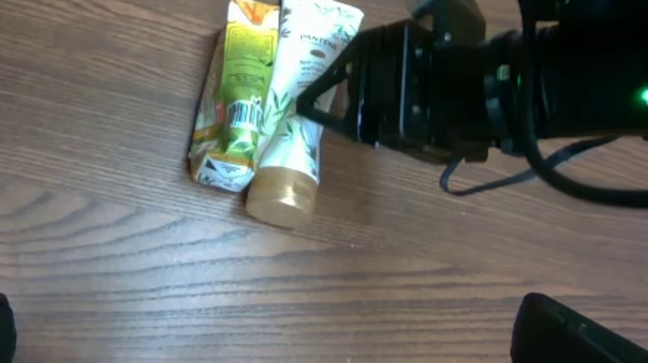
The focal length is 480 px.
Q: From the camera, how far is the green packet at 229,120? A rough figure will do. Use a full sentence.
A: Looking through the camera, the green packet at 229,120 is about 31 cm away.
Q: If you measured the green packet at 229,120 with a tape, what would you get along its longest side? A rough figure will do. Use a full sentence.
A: The real-world length of the green packet at 229,120 comes to approximately 14 cm.
